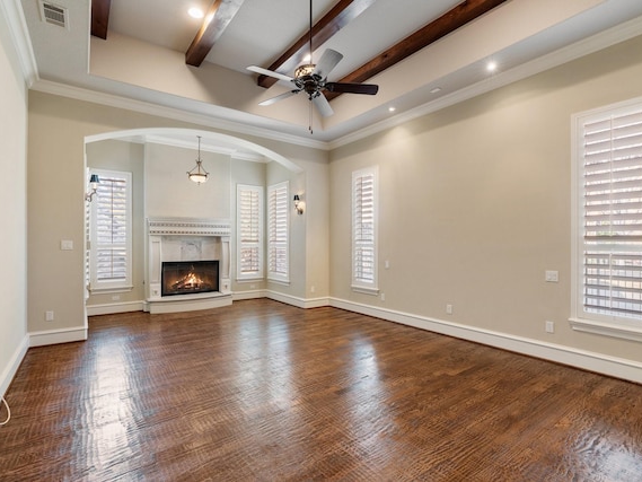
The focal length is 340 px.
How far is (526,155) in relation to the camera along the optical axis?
4136 mm

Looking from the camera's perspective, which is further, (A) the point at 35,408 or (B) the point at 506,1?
(B) the point at 506,1

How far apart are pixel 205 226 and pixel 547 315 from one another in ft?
19.7

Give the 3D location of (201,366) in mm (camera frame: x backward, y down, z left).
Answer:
(-3717, 1377, 1320)

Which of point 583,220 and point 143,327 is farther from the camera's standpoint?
point 143,327

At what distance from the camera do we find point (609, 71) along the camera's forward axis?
3512 mm

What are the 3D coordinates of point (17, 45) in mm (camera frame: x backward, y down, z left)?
(-3314, -1943, 3024)

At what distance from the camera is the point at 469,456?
2186mm

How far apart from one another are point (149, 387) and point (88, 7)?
3.50m

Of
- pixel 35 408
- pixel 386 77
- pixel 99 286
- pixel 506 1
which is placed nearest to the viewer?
pixel 35 408

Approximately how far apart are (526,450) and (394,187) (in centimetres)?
418

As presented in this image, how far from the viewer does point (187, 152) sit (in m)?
6.97

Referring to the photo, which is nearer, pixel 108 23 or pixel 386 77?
pixel 108 23

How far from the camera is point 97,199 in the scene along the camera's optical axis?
20.4 feet

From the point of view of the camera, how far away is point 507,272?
432 cm

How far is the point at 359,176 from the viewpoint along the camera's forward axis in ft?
21.1

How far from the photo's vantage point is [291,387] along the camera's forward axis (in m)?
3.19

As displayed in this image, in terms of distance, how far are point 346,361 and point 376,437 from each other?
1503 mm

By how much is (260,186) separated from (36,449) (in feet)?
21.9

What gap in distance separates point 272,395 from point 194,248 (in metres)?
4.91

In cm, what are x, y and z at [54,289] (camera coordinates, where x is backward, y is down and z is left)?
(-437, 63, 349)

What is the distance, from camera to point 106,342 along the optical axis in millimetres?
4535

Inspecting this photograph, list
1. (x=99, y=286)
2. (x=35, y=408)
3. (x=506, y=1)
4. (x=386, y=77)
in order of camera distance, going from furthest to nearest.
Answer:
(x=99, y=286) → (x=386, y=77) → (x=506, y=1) → (x=35, y=408)
